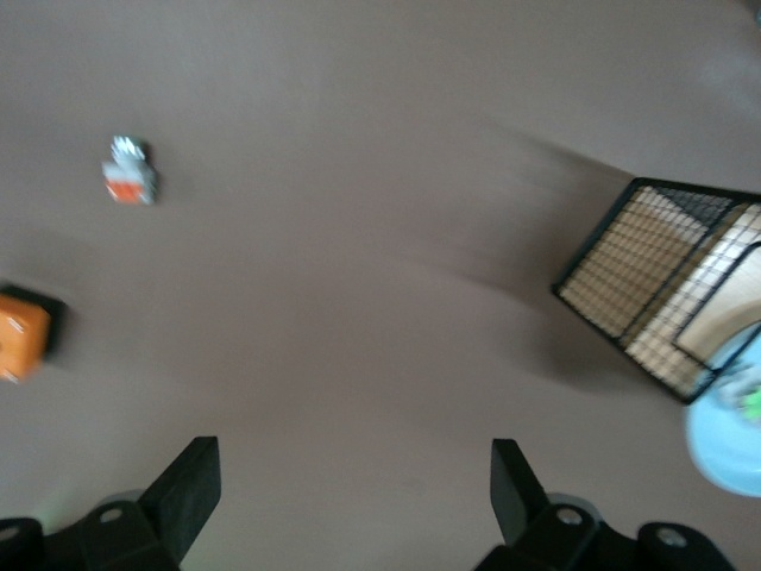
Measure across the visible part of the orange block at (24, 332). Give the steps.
True span ≈ 8.6 cm
Edge pixels: (24, 301), (24, 378)
Span in the image = 378 - 301 = 77 px
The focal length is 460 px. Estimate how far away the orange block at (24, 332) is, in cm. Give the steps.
Distance from the camera = focal length · true span / span in the image = 460 · 8.6 / 77 = 51.4 cm
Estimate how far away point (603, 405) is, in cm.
60.0
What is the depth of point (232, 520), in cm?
64.8
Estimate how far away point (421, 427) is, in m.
0.60
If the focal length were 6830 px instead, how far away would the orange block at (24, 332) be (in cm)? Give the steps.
Distance from the camera = focal length · true span / span in the image = 6830 · 8.6 / 77 = 762.8 cm
